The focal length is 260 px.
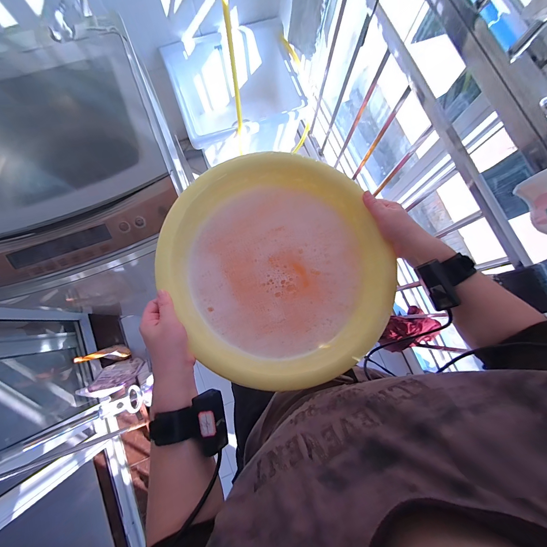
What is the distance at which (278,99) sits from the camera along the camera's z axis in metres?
1.370

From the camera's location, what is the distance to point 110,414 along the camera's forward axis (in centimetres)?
126.3

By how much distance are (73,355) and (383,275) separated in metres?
1.423

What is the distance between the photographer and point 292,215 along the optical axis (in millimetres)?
484

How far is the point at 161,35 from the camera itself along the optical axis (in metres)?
0.987

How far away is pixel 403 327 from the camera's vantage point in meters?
1.117

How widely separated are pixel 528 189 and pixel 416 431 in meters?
0.471

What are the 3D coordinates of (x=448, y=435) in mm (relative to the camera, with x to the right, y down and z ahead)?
(128, 119, 194)

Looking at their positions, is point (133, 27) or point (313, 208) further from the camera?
point (133, 27)

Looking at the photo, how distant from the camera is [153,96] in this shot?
32.54 inches

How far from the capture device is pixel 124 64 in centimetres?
53.7

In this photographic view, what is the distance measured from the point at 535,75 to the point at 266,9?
1.031 metres

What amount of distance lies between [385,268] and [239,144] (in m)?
0.934

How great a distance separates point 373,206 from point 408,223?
0.207ft

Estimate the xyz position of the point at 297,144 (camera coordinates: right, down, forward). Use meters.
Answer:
(0.131, -0.709, 1.446)

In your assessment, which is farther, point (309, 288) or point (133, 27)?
point (133, 27)

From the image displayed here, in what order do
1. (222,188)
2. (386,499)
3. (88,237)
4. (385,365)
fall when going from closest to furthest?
1. (386,499)
2. (222,188)
3. (88,237)
4. (385,365)

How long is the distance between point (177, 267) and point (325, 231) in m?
0.264

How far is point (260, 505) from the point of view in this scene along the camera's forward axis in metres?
0.212

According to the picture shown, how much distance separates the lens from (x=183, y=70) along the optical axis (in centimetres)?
112.1

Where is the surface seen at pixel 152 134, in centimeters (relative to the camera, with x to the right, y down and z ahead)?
(-25.0, -28.5, 53.7)

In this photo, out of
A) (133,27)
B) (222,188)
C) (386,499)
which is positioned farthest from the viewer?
(133,27)
